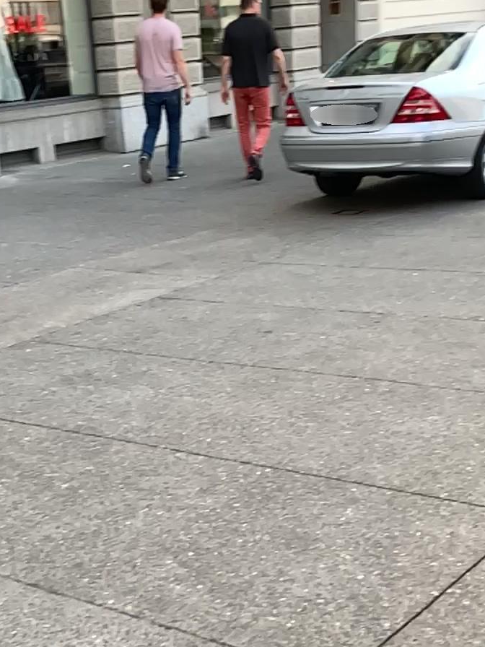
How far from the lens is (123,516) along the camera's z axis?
12.2ft

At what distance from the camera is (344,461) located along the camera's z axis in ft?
13.3

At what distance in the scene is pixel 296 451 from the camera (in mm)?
4203

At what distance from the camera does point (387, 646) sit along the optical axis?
9.13 feet

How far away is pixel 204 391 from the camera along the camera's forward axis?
5.00 metres
